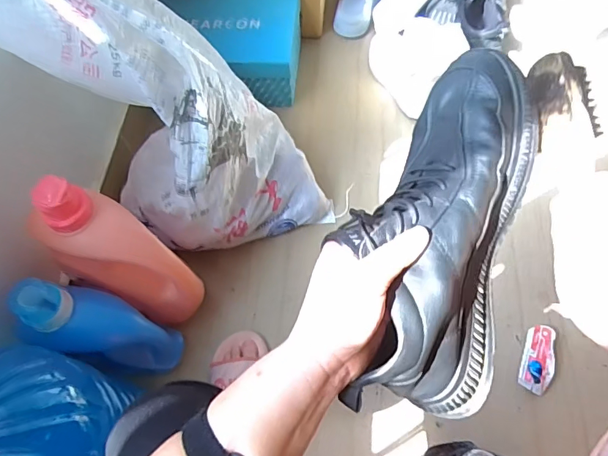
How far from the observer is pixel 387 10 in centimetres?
120.6

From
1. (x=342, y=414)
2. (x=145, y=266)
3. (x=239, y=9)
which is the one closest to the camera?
(x=145, y=266)

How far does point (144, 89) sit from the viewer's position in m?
0.560

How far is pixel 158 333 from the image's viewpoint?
2.427ft

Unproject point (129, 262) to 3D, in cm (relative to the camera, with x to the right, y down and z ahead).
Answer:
(-25.9, 5.1, 66.7)

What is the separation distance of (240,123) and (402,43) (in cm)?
62.8

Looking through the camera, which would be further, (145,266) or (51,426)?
(145,266)

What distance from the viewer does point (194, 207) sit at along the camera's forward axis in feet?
2.378

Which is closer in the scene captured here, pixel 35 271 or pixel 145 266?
pixel 145 266

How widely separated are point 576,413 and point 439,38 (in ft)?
2.848

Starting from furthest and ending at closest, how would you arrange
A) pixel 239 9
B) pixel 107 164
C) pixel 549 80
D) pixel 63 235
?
pixel 239 9 > pixel 107 164 > pixel 63 235 > pixel 549 80

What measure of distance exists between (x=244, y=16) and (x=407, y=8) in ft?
1.425

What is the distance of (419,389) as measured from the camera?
0.331 metres

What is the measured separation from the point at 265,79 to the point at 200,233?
441mm

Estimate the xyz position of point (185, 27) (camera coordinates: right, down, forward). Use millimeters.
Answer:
(-208, -349, 792)

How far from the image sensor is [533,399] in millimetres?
774

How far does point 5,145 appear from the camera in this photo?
0.668 m

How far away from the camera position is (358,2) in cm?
121.1

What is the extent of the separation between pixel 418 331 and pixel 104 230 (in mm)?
478

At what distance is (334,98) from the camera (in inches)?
43.34

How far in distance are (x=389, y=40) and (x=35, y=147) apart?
33.98 inches

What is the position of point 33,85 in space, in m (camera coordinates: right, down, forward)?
(-0.431, -0.226, 0.718)

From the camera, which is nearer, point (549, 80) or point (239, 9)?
point (549, 80)
